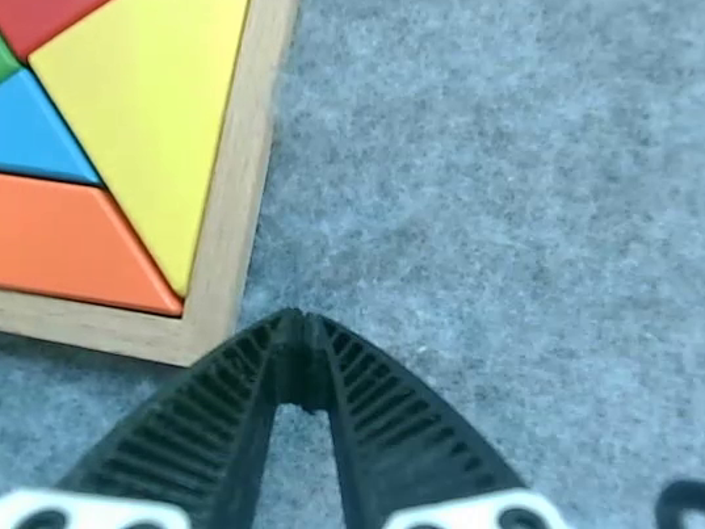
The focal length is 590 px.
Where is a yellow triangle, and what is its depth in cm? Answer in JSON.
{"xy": [137, 76], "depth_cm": 13.6}
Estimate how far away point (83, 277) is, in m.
0.13
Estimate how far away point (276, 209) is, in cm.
14.0
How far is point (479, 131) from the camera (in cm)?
14.0
